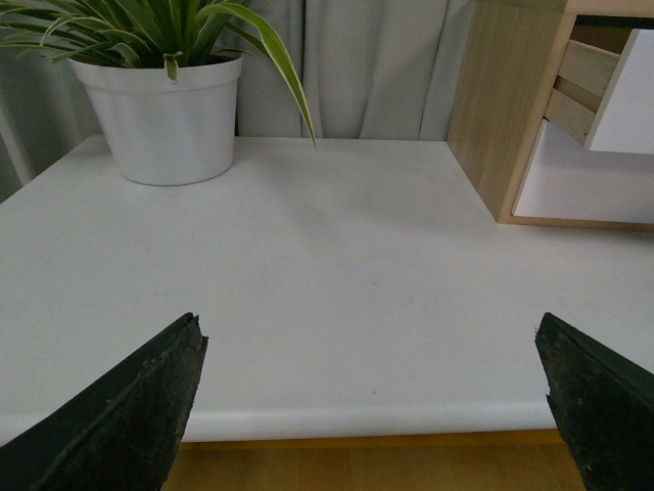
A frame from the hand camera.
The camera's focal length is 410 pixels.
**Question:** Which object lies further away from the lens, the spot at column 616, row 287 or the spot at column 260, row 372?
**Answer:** The spot at column 616, row 287

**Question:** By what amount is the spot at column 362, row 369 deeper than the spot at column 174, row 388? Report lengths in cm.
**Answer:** 18.8 cm

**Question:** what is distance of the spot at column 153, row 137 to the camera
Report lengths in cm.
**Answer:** 44.0 cm

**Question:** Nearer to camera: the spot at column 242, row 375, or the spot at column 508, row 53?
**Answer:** The spot at column 242, row 375

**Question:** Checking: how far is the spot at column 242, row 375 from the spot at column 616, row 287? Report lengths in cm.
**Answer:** 33.1 cm

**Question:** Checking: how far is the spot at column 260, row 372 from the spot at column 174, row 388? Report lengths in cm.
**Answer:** 19.0 cm

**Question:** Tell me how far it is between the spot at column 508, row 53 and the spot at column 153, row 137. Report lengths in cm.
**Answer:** 39.4 cm

